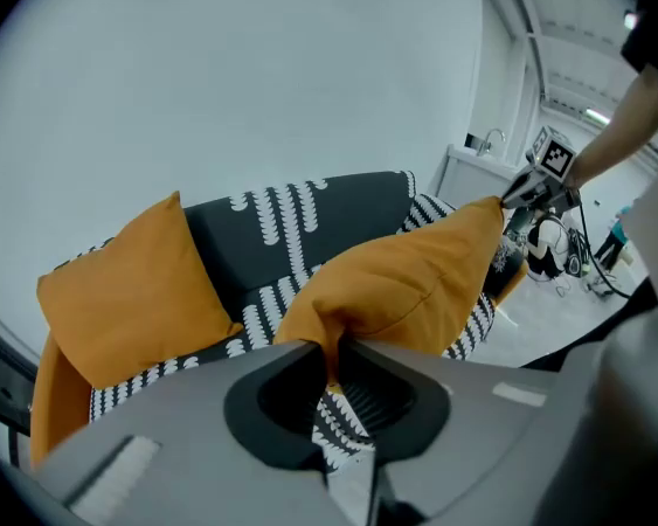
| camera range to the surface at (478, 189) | 79.9 centimeters |
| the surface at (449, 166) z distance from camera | 88.7 centimeters |
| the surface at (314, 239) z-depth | 60.2 centimeters |
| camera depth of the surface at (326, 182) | 56.4 centimeters |
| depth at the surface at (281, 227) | 52.5 centimeters |
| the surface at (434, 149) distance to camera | 77.2 centimeters |
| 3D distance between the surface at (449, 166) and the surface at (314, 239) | 100.4 centimeters |
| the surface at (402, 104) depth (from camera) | 53.4 centimeters |
